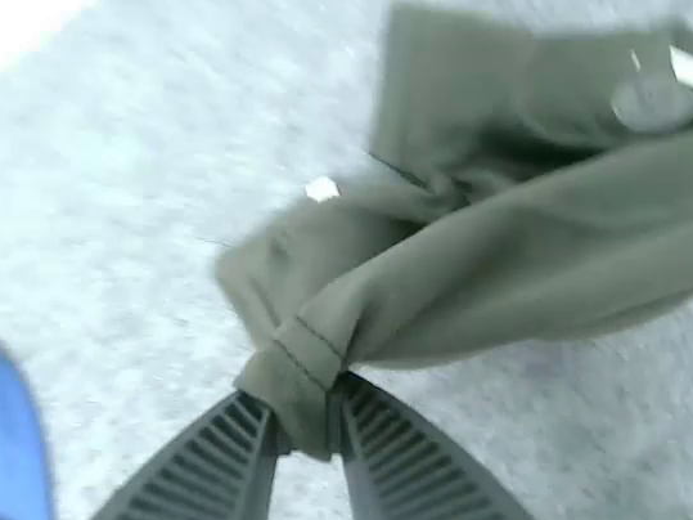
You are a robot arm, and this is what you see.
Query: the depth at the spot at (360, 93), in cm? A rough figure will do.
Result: approximately 35 centimetres
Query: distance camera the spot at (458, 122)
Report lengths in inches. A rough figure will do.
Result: approximately 11 inches
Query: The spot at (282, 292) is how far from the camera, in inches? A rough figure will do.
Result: approximately 12 inches
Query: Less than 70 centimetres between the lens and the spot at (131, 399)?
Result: yes
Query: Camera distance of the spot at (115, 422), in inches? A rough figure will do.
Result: approximately 14 inches
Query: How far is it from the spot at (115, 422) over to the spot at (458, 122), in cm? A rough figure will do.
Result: approximately 26 centimetres
